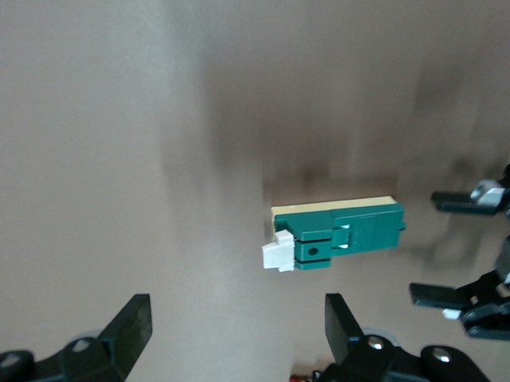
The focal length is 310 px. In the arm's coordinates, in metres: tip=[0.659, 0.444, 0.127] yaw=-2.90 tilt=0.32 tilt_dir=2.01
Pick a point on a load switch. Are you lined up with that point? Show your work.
Load switch: pixel (350, 231)
Where the gripper would land: (233, 196)
Offset right in the picture: about 0.103 m
Offset up in the picture: about -0.026 m
Picture right, in the arm's axes = (cos(yaw), sin(yaw)) = (cos(-2.90), sin(-2.90)) = (-0.971, -0.239)
Picture up, in the arm's axes = (-sin(yaw), cos(yaw)) = (0.239, -0.971)
Move = offset right * picture right + offset up * picture up = 0.103 * (-0.971, -0.239) + (-0.026) * (0.239, -0.971) = (-0.106, 0.001) m
Goal = tip + move = (0.659, 0.444) + (-0.106, 0.001) = (0.553, 0.445) m
Distance to move = sqrt((-0.106)^2 + 0.001^2) = 0.106 m
Lined up (within 0.02 m)? 0.106 >= 0.02, so no
